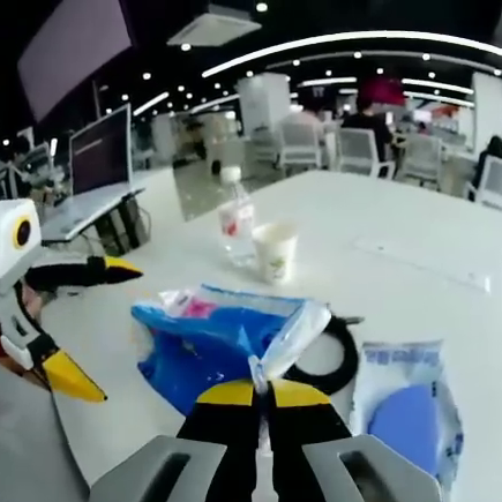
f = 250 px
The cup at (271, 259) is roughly 59 millimetres across.
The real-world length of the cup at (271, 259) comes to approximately 97 millimetres.
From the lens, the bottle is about 389 millimetres away.
